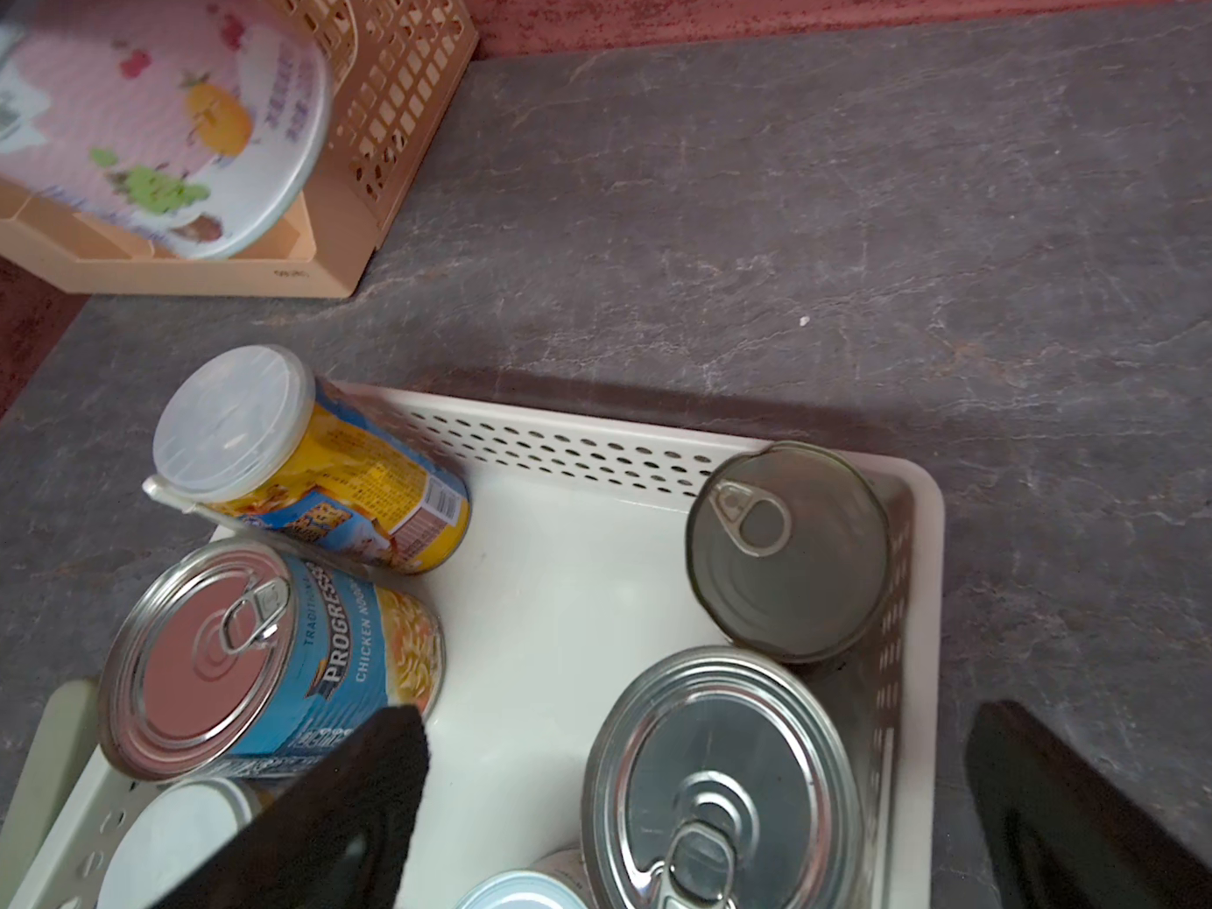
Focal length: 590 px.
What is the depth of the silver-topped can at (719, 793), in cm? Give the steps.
True span ≈ 8.5 cm
Edges: (583, 793), (857, 793)
Span in pixels = 857 − 583 = 274 px
Depth = focal length × true span / span in pixels = 590 × 8.5 / 274 = 18.3 cm
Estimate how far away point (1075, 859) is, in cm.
7.2
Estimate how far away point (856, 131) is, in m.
0.447
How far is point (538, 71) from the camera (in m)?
0.567
